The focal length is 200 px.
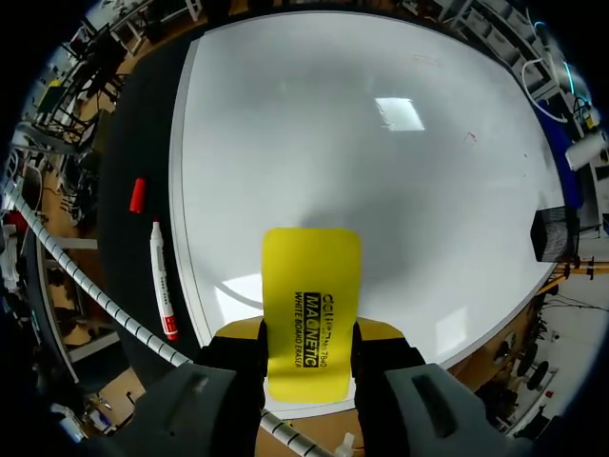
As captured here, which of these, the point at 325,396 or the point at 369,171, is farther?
the point at 369,171

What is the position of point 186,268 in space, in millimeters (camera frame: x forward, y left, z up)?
(161, 115, -34)

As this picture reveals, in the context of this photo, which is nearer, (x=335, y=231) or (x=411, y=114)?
(x=335, y=231)

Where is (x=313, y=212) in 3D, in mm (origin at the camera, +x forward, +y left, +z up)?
(167, -3, 17)

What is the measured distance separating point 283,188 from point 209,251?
0.086m

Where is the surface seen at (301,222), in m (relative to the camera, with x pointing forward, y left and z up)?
(0.166, 0.007, 0.009)

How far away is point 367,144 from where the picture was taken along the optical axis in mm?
172

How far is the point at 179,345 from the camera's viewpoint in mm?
158

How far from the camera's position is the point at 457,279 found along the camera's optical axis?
0.167 m

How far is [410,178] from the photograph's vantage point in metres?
0.171

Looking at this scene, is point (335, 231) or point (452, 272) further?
point (452, 272)

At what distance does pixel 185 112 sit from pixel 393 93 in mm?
245

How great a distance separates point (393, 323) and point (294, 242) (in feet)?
0.450

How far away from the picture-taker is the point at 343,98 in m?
0.175

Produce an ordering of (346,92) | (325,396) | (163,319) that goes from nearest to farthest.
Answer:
(325,396) < (163,319) < (346,92)

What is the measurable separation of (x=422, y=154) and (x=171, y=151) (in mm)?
268

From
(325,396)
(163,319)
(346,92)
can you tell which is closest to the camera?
(325,396)

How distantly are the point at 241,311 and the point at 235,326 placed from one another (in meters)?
0.087

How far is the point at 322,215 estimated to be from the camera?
16.7 cm

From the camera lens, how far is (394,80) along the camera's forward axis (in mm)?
180

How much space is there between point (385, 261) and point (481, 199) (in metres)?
0.154

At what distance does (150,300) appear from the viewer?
162mm

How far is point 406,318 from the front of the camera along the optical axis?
0.535 feet
